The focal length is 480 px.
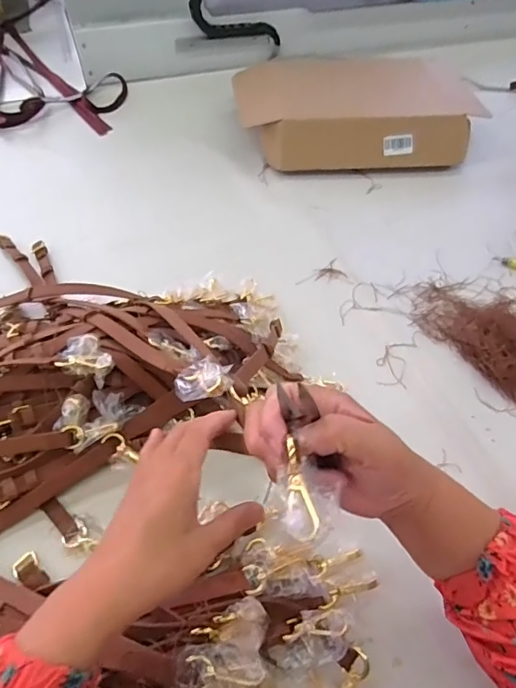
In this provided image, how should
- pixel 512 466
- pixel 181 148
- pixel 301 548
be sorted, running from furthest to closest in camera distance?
pixel 181 148 > pixel 512 466 > pixel 301 548

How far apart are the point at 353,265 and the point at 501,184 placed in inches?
13.56

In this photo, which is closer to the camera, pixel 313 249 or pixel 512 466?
pixel 512 466

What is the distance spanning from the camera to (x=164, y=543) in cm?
30.0

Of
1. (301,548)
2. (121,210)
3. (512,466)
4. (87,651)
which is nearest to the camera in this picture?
(87,651)

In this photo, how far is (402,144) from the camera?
0.80m

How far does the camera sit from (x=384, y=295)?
63.9 centimetres

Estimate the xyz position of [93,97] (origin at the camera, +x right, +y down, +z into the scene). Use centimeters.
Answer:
(-33.7, -50.4, 98.8)

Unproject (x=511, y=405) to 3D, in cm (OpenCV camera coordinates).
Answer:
(27.7, 6.7, 52.8)

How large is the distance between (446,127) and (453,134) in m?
0.02

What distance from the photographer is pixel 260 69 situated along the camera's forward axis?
33.71 inches

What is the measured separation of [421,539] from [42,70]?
3.885ft

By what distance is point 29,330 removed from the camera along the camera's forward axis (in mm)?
533

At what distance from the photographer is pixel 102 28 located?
38.93 inches

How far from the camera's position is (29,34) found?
1.23 metres

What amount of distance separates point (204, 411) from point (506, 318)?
0.38m

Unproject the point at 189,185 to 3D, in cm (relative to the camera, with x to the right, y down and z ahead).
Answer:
(-11.6, -26.9, 81.8)

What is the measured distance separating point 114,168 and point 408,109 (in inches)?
21.49

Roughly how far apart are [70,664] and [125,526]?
7.4cm

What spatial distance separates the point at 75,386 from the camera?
486 millimetres

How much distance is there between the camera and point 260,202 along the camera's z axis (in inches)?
30.17

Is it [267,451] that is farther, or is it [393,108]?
[393,108]

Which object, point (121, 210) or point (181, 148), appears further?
point (181, 148)
